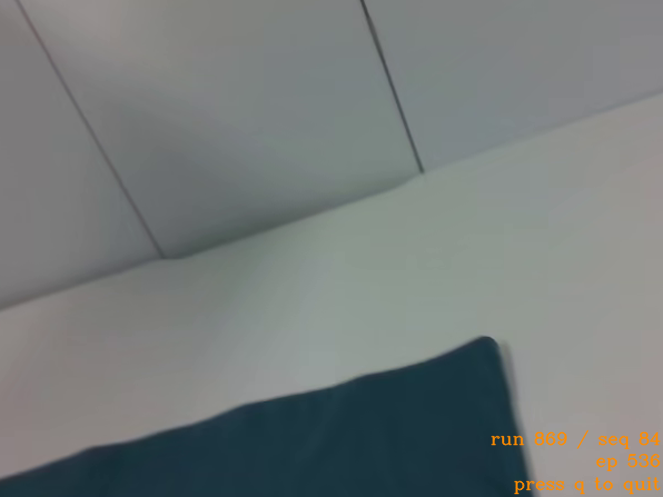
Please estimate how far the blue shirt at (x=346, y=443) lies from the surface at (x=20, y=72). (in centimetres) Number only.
66.0
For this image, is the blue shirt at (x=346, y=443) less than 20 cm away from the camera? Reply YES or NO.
NO
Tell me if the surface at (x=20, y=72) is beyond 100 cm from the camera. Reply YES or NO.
NO
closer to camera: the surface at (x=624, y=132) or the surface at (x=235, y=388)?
surface at (x=235, y=388)
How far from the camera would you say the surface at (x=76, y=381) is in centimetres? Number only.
72.6
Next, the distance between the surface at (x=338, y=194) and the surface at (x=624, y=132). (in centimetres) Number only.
34.2
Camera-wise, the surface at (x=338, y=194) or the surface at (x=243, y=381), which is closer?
surface at (x=243, y=381)
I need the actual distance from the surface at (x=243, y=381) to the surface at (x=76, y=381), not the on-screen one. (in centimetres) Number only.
23.5
